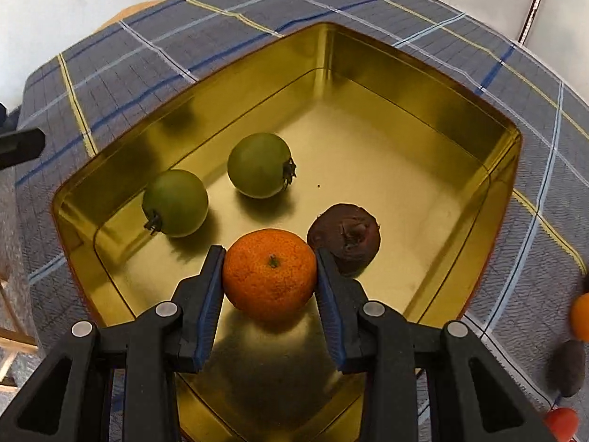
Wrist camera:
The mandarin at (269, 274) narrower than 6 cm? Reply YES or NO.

YES

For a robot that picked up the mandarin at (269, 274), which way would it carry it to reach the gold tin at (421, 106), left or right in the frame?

right

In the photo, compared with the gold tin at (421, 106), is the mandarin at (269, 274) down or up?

down

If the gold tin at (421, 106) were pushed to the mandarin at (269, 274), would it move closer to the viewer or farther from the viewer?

closer

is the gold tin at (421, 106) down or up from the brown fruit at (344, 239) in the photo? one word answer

up

